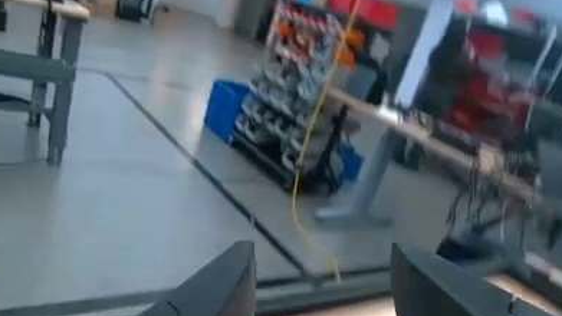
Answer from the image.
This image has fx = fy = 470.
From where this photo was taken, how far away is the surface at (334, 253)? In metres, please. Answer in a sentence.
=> That's 2.66m.
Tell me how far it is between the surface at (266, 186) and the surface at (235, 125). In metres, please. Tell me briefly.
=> roughly 0.81m
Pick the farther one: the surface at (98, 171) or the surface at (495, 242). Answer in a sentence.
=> I think the surface at (98, 171).
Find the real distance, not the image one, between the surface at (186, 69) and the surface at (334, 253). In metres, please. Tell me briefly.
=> Best guess: 3.41m.
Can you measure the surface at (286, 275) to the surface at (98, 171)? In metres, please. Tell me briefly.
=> Estimated: 1.25m.
